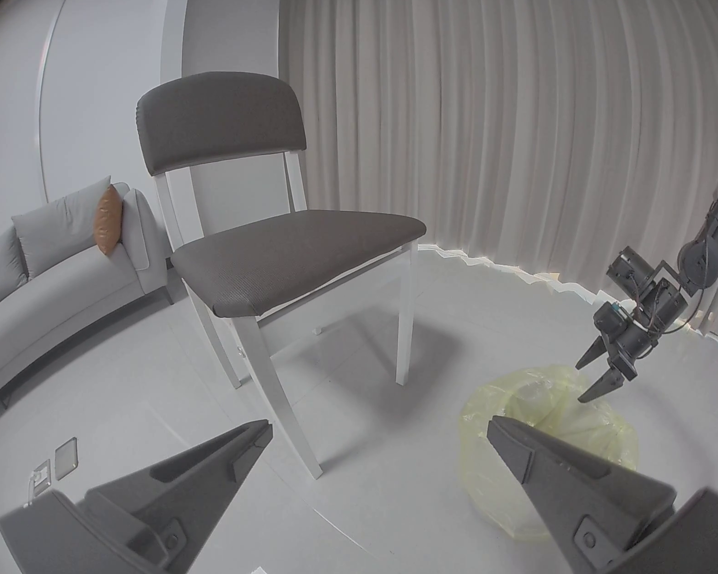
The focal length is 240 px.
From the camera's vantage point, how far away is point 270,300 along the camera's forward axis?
0.22m

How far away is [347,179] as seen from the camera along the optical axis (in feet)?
5.96

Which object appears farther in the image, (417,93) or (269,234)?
(417,93)

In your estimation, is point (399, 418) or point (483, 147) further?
point (483, 147)

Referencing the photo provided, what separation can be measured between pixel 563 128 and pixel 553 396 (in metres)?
1.37

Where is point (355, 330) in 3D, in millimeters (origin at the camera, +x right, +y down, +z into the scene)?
(-13, 161, 862)

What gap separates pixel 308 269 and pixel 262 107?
48.5cm

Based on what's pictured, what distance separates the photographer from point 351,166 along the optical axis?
1769mm

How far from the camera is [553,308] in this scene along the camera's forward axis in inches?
35.72

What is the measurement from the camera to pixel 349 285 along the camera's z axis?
1.097 ft

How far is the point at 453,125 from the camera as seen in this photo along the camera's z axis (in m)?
1.20

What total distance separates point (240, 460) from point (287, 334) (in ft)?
0.68

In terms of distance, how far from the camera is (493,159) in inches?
45.55

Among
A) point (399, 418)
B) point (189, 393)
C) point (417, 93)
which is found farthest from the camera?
point (417, 93)

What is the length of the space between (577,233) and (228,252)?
1534 mm

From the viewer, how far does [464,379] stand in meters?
0.62

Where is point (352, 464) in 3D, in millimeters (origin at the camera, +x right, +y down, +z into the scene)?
(-20, 385, 437)

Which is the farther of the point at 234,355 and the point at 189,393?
the point at 234,355

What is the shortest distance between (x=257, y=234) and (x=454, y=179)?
1309mm

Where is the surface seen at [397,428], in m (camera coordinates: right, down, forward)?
(0.090, 0.341, 0.508)

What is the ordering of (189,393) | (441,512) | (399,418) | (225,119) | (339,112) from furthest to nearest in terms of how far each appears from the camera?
(339,112) → (189,393) → (399,418) → (225,119) → (441,512)

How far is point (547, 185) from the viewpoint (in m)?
1.00

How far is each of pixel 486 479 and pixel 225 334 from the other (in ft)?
3.15
